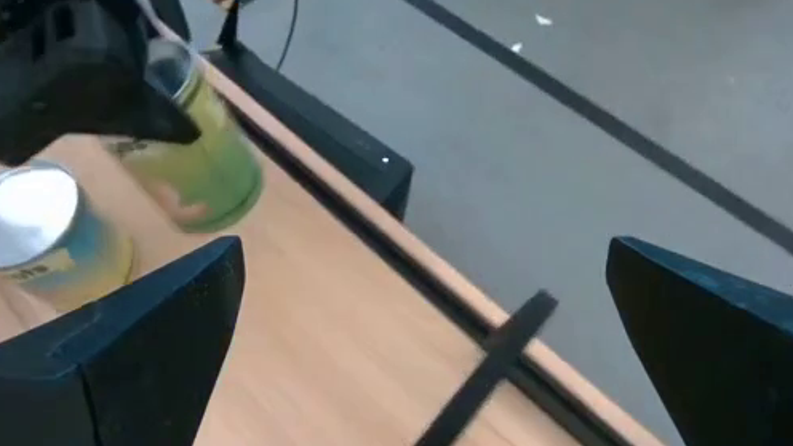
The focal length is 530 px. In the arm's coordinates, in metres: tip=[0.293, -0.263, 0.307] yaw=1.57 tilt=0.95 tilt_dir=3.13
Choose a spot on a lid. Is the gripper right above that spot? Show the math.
Lid: pixel (13, 213)
Where the gripper would land: (391, 431)
Gap right in the image ≈ -0.219 m
Gap up in the image ≈ 0.096 m
Image right, in the arm's axes = (cos(yaw), sin(yaw)) = (cos(1.57), sin(1.57)) = (0.001, 1.000)
Image up, in the arm's axes = (-sin(yaw), cos(yaw)) = (-1.000, 0.001)
Move = gap right · image right + gap up · image up = -0.219 · (0.001, 1.000) + 0.096 · (-1.000, 0.001) = (-0.096, -0.219) m
Target = tip + move = (0.293, -0.263) + (-0.096, -0.219) = (0.197, -0.482) m
Length of the move = √((-0.096)² + (-0.219)²) = 0.239 m
Lined up (within 0.02 m)? 0.239 ≥ 0.02, so no
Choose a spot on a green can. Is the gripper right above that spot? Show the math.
Green can: pixel (199, 178)
Where the gripper would land: (391, 431)
Gap right in the image ≈ -0.112 m
Gap up in the image ≈ 0.112 m
Image right, in the arm's axes = (cos(yaw), sin(yaw)) = (cos(1.57), sin(1.57)) = (0.001, 1.000)
Image up, in the arm's axes = (-sin(yaw), cos(yaw)) = (-1.000, 0.001)
Move = gap right · image right + gap up · image up = -0.112 · (0.001, 1.000) + 0.112 · (-1.000, 0.001) = (-0.112, -0.112) m
Target = tip + move = (0.293, -0.263) + (-0.112, -0.112) = (0.181, -0.375) m
Length of the move = √((-0.112)² + (-0.112)²) = 0.158 m
Lined up (within 0.02 m)? 0.158 ≥ 0.02, so no
